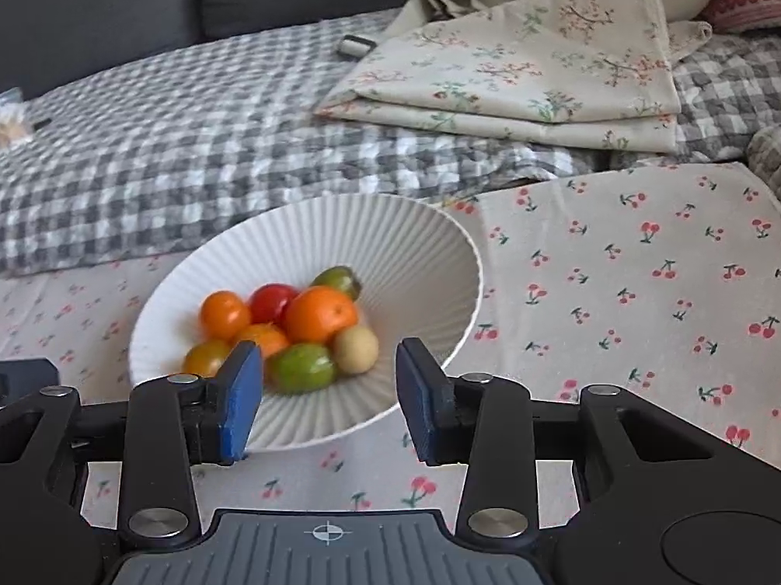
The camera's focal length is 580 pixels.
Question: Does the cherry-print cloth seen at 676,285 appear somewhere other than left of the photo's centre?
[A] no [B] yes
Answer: B

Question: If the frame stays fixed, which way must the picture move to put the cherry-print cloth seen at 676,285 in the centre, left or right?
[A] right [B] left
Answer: B

